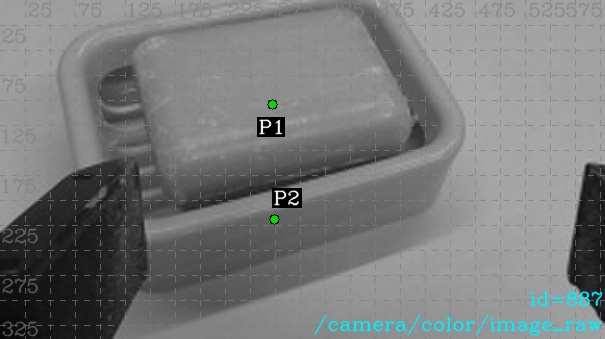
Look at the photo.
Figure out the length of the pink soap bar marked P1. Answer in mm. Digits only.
75
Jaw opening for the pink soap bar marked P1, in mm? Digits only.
53
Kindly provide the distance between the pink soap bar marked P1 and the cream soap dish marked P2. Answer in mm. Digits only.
33
